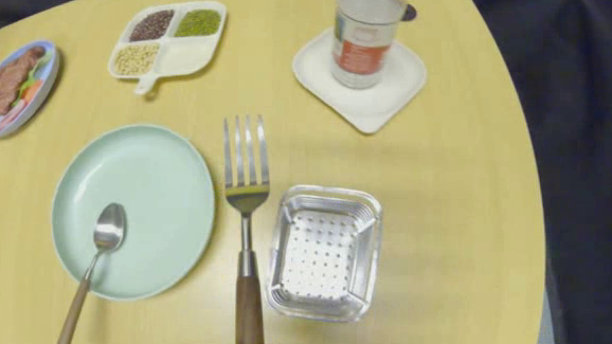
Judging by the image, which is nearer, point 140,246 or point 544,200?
point 140,246

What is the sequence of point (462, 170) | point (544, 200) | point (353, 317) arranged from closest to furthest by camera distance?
point (353, 317) → point (462, 170) → point (544, 200)

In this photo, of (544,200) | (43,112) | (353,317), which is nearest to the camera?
(353,317)

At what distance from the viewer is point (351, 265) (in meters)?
0.310

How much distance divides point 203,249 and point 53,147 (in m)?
0.292

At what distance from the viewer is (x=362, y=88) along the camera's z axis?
15.04 inches

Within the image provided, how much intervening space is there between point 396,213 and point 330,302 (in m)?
0.119

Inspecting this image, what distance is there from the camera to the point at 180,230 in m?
0.323

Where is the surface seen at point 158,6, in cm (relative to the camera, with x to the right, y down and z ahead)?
(-22.3, -31.3, 44.9)

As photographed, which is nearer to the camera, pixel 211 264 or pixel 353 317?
pixel 353 317

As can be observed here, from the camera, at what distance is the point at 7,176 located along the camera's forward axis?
362 millimetres

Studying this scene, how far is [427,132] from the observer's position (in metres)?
0.369

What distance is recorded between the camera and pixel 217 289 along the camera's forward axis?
0.304 m

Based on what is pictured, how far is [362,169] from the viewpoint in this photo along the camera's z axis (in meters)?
0.352

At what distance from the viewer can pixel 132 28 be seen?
0.436m

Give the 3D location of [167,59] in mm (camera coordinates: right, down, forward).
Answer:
(-177, -177, 406)

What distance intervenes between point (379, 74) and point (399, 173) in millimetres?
128

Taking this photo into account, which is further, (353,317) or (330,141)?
(330,141)

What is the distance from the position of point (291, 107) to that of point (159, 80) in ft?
0.608

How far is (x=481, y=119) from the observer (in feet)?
1.235

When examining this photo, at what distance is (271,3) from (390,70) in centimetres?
22.3

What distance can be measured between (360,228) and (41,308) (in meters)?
0.393

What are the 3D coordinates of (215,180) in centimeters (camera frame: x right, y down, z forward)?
(-9.5, 0.9, 35.1)
